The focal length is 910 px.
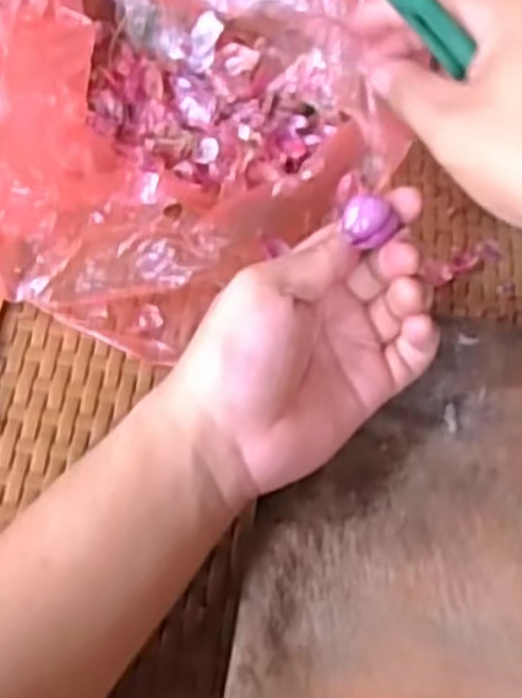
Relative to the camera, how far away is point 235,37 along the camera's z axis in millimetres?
593

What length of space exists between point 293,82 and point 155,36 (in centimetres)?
10.2

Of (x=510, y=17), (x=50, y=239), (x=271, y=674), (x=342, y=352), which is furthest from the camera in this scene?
(x=50, y=239)

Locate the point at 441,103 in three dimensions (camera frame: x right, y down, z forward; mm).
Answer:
(73, -99, 368)

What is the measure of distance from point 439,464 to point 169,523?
144mm

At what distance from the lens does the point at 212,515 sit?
0.39 metres

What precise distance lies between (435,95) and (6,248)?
0.799ft

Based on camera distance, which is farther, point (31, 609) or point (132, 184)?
point (132, 184)

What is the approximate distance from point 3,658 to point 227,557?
5.30 inches

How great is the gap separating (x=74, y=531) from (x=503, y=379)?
0.23m

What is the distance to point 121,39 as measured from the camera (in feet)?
1.94

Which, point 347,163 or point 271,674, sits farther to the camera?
point 347,163

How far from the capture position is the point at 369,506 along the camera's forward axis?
436 mm

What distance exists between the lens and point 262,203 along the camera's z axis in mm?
509

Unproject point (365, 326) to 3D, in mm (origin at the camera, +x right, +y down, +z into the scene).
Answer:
(50, -11, 438)

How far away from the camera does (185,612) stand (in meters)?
0.43

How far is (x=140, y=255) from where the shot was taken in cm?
50.6

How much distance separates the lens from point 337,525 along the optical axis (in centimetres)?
42.9

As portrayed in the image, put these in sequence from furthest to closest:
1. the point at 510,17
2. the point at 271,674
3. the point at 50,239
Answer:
the point at 50,239, the point at 271,674, the point at 510,17

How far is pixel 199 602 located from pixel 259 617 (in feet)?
0.16

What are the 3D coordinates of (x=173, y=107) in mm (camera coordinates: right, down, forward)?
(-54, -148, 550)

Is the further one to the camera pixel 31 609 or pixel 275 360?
pixel 275 360

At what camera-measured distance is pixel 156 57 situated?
1.908 feet
